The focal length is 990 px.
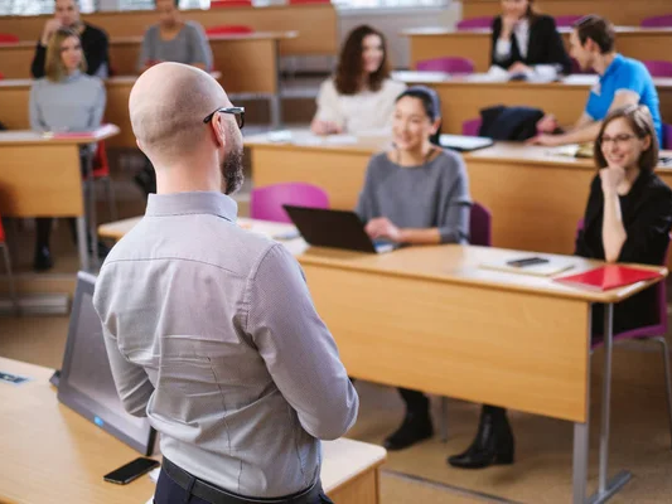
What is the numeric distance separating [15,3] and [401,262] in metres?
9.35

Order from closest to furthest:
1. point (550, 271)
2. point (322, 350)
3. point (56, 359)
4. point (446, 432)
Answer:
1. point (322, 350)
2. point (550, 271)
3. point (446, 432)
4. point (56, 359)

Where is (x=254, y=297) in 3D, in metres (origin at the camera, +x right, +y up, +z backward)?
(-0.11, -0.06, -1.36)

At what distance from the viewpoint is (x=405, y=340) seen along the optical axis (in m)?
3.41

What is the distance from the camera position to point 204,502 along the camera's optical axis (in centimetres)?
152

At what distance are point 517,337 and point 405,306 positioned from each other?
42cm

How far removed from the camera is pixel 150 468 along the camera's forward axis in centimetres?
206

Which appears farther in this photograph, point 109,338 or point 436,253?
point 436,253

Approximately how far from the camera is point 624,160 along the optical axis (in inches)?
140

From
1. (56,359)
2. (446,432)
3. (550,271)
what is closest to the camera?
(550,271)

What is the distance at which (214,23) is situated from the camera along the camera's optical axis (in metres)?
9.90

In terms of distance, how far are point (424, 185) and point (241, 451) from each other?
8.07 ft

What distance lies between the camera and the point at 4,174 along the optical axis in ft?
18.6

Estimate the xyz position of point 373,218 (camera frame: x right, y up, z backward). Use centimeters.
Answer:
(15, 13, -397)

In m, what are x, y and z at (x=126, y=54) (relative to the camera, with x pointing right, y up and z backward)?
(-1.85, 1.75, -8.79)

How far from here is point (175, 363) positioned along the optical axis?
146 cm

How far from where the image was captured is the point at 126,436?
2.18 metres

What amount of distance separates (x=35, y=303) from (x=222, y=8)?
509 cm

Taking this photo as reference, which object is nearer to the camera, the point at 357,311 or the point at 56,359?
the point at 357,311

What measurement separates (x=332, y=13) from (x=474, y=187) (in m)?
4.88

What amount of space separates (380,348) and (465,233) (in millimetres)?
590

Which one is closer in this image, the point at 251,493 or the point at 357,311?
the point at 251,493

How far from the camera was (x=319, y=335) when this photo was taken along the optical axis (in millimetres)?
1426
